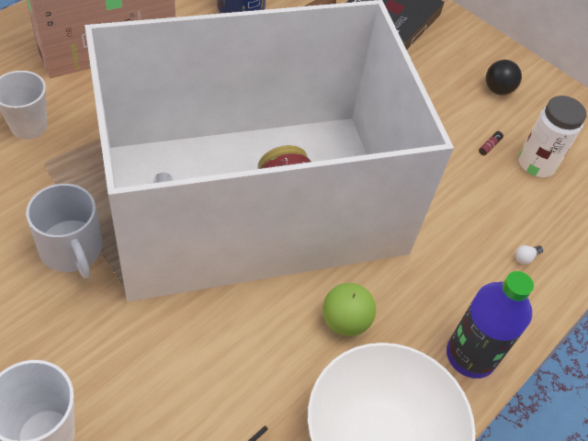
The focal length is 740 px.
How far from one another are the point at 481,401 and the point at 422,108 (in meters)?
0.36

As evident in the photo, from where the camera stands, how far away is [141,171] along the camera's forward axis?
1040mm

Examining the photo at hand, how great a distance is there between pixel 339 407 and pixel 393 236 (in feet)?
0.76

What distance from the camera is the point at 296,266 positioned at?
0.96 meters

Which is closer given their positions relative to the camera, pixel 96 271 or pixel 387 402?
pixel 387 402

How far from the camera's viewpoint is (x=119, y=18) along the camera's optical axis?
1.11 meters

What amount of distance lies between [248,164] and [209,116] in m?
0.09

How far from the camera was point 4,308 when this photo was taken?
90.2 centimetres

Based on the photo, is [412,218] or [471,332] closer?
[471,332]

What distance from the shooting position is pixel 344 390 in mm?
862

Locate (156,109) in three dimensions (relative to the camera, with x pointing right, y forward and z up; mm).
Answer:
(-190, 1020, 153)

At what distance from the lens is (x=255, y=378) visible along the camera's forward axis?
2.889ft

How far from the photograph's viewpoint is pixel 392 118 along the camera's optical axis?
0.97 meters

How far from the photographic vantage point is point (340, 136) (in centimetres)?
111.5

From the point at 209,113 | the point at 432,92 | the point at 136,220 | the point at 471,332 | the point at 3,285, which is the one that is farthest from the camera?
the point at 432,92

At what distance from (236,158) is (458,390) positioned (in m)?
0.46

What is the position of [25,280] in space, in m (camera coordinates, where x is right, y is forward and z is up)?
(-0.338, 0.927, -0.076)
